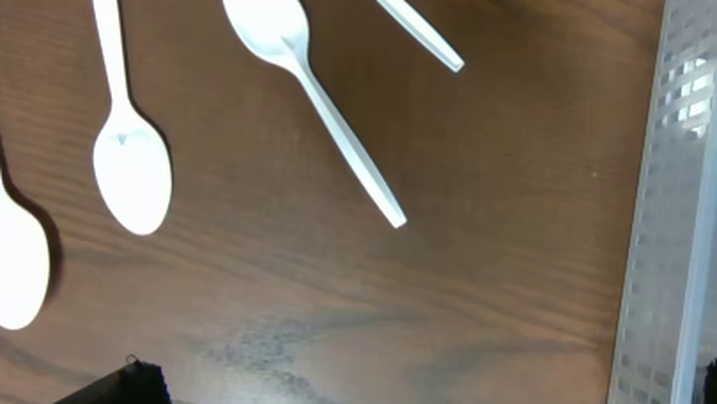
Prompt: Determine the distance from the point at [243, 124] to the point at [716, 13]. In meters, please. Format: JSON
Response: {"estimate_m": 0.248}

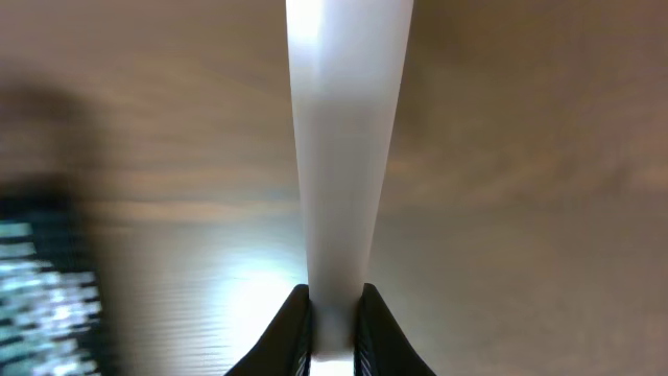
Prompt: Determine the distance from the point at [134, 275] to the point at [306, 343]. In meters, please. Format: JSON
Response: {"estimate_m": 0.256}

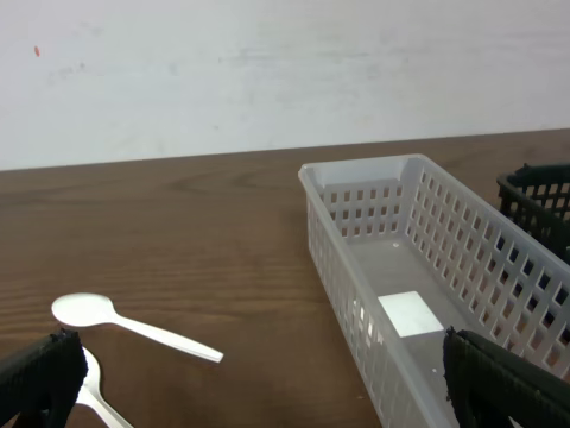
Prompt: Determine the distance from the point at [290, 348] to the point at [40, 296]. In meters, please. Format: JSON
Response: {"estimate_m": 0.230}

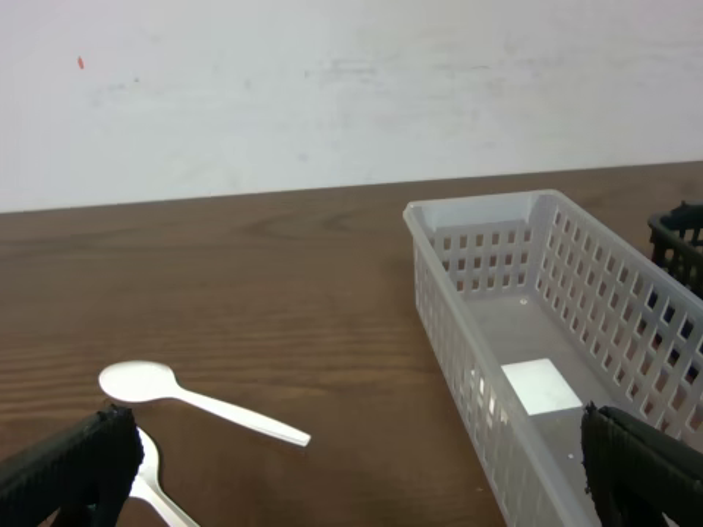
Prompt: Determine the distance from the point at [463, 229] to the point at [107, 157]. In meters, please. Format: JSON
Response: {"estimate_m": 0.430}

